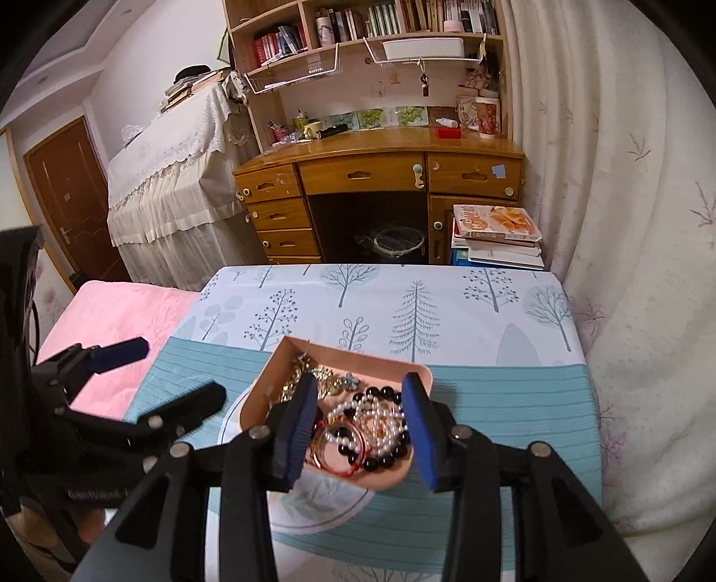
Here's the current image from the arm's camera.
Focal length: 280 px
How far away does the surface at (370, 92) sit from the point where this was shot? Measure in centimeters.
Close to 108.0 centimeters.
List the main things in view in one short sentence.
There is a pink tray of jewelry on a covered table, a wooden desk with shelves of books, a stack of books, a curtain and a door.
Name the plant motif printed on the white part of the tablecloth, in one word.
Trees
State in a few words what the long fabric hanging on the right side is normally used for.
Covering a window
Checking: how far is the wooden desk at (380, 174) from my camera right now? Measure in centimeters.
I'd estimate 90.7 centimeters.
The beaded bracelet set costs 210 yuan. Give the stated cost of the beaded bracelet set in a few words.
210 yuan
